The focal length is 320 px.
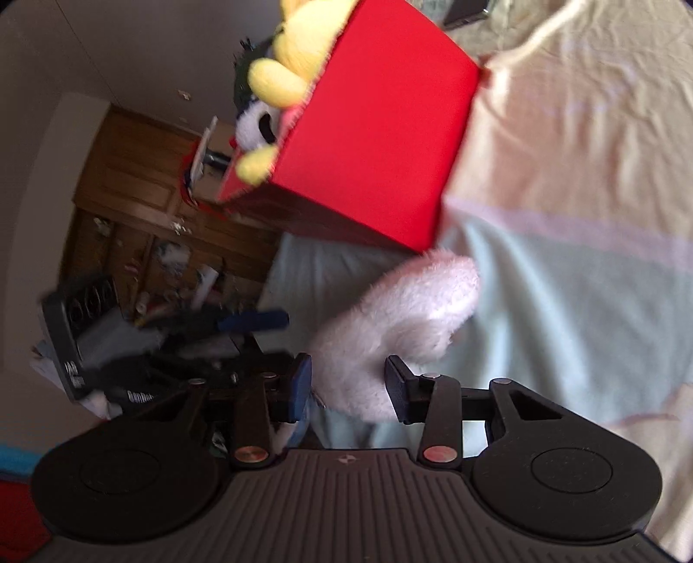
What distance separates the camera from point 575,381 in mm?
119

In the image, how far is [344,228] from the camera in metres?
0.244

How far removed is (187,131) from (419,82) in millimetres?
2683

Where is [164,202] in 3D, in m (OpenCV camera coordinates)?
(-1.503, -0.643, 2.289)

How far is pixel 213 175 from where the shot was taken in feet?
4.091

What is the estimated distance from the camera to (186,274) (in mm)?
2503

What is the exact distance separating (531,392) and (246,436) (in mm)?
77

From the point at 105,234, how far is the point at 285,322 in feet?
9.362

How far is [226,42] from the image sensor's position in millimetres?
882

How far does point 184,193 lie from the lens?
1.344 m

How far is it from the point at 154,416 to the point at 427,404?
0.078 meters

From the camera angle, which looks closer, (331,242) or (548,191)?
(548,191)

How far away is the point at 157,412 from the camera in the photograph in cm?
6.8

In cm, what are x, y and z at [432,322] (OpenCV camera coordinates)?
(4.1, 2.0, 15.5)

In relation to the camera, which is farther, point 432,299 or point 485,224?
point 485,224

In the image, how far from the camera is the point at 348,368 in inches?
6.28

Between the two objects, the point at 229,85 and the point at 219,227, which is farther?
the point at 219,227

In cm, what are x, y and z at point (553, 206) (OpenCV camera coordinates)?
(11.9, -4.3, 15.7)

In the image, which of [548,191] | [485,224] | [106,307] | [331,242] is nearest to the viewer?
[548,191]

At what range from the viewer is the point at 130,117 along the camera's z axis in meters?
1.975

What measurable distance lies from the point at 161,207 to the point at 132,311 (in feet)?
3.166

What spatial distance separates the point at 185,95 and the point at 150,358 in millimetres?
1897

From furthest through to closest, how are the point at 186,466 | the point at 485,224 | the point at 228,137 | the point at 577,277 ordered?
the point at 228,137 → the point at 485,224 → the point at 577,277 → the point at 186,466
